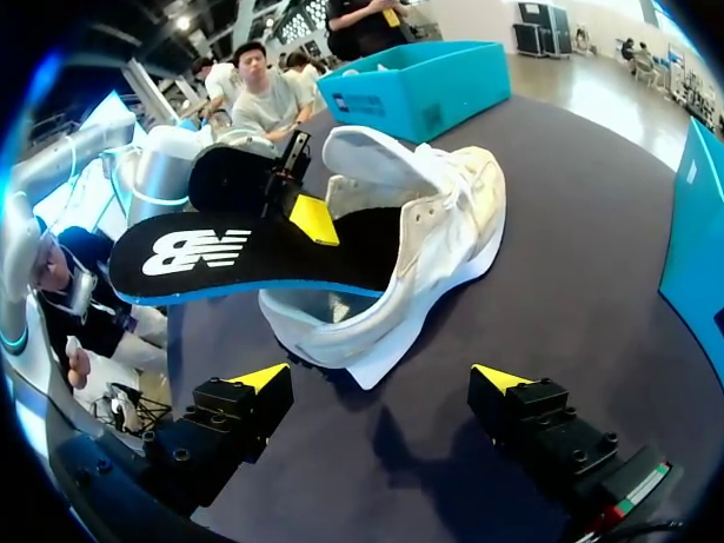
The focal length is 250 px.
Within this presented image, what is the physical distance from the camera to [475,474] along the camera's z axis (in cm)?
13.0

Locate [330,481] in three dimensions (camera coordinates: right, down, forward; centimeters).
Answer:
(-3.5, 19.4, 16.8)

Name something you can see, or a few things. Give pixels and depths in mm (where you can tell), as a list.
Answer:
- shoe [453,225]: 178 mm
- insole [247,266]

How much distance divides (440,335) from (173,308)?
1.905 feet

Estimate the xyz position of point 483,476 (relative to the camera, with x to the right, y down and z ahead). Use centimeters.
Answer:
(9.1, 16.0, 12.6)

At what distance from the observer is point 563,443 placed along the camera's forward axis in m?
0.037

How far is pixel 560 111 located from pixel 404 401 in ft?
1.961

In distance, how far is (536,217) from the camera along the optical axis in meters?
0.224

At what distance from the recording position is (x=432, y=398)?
18.1cm

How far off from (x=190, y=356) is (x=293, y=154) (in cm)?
38.2

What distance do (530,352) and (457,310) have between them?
0.259 ft

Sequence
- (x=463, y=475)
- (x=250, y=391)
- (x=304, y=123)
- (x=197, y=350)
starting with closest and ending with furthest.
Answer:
1. (x=250, y=391)
2. (x=463, y=475)
3. (x=197, y=350)
4. (x=304, y=123)

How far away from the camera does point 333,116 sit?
1.915 ft

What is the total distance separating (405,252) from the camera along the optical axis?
152 millimetres

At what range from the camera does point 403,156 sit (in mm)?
151

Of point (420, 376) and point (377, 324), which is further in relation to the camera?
point (420, 376)

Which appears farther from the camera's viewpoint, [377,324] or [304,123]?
[304,123]

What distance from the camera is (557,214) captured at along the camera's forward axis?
0.700ft
